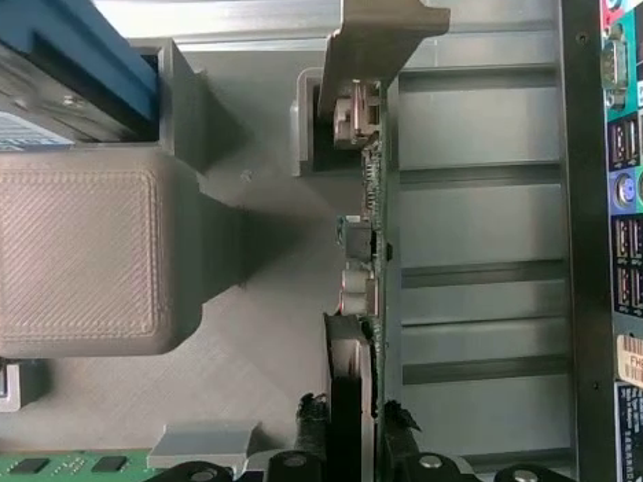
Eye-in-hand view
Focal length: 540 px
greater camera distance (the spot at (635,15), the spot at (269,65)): The spot at (269,65).
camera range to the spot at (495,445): 221 millimeters.
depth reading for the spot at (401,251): 221 millimeters.
